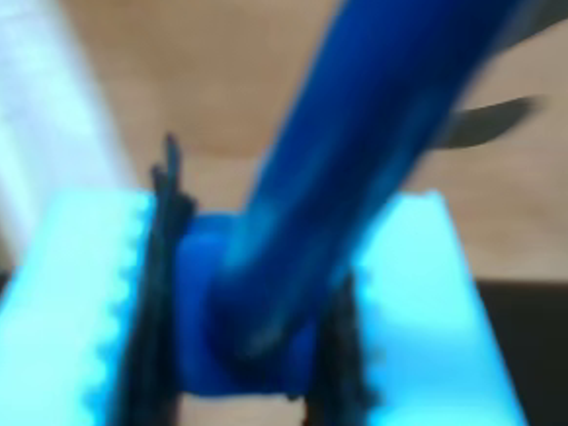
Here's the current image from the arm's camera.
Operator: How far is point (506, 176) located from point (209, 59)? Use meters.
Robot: About 0.09 m.
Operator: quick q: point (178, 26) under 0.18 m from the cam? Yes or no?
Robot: No.
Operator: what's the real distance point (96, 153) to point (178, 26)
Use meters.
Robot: About 0.06 m.
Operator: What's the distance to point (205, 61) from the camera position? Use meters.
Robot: About 0.34 m.
